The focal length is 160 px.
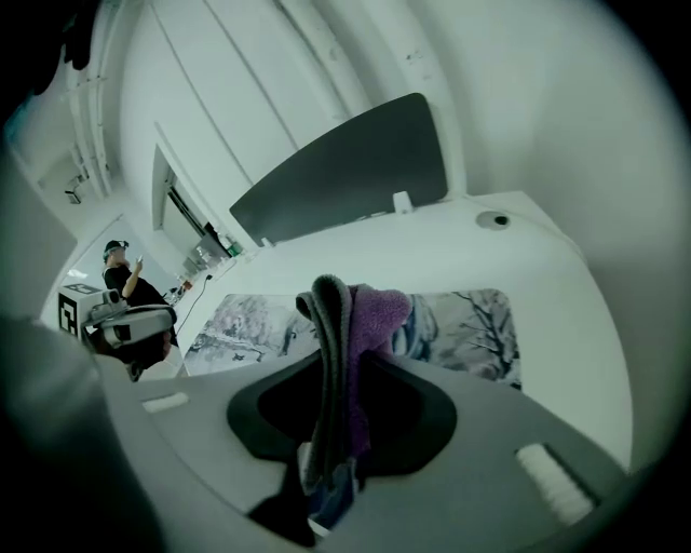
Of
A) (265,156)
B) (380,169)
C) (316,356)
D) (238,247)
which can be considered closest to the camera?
(316,356)

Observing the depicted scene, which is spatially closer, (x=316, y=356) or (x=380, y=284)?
(x=316, y=356)

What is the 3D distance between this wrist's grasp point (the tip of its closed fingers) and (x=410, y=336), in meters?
0.12

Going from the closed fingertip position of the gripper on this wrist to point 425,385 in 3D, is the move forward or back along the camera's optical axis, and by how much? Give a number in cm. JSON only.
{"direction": "back", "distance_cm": 5.0}

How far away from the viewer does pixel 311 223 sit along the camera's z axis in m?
0.54

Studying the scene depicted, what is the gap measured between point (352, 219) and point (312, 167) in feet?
0.61

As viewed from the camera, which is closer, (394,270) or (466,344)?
(466,344)

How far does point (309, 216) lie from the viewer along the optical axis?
521 mm

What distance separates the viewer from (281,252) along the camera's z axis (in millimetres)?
605

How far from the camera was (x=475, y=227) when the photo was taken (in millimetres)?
252

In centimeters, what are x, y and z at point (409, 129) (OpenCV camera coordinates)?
(12.7, -28.2, 25.4)

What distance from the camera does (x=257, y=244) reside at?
743 millimetres

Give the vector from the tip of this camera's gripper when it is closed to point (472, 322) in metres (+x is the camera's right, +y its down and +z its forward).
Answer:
(0.151, 0.007, 0.049)

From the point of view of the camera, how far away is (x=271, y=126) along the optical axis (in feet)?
1.41

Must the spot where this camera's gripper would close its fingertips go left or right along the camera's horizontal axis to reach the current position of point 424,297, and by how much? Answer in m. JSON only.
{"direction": "right", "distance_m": 0.115}

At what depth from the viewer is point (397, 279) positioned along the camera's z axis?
256mm

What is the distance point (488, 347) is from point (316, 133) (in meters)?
0.64

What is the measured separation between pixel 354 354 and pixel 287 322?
24.2 cm

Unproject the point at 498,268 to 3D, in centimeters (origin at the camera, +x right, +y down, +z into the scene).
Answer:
(21.3, -0.2, 18.0)

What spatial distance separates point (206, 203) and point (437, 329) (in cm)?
127.6

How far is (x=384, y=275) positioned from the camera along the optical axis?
0.28 m

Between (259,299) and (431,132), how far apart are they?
1.853 ft

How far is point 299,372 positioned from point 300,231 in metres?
0.57

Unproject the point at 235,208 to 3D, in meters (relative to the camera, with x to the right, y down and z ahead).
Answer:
(-0.470, -0.260, 0.595)

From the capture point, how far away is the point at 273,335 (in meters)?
0.29

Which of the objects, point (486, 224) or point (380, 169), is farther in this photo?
point (380, 169)

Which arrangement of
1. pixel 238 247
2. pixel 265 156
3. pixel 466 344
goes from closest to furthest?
pixel 466 344 → pixel 265 156 → pixel 238 247
